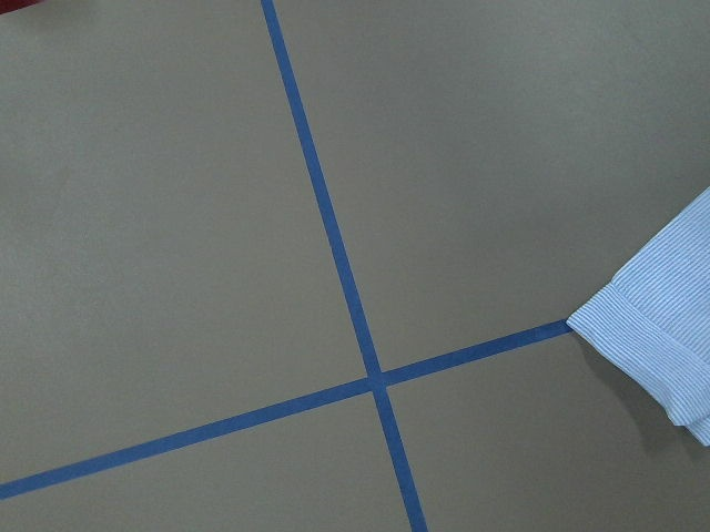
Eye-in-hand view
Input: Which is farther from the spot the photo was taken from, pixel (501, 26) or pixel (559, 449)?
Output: pixel (501, 26)
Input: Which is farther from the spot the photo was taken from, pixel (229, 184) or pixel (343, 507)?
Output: pixel (229, 184)
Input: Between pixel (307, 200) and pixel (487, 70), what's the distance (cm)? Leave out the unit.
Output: 18.0
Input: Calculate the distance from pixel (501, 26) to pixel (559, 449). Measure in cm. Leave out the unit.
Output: 33.1
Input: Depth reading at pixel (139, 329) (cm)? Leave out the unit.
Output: 37.9
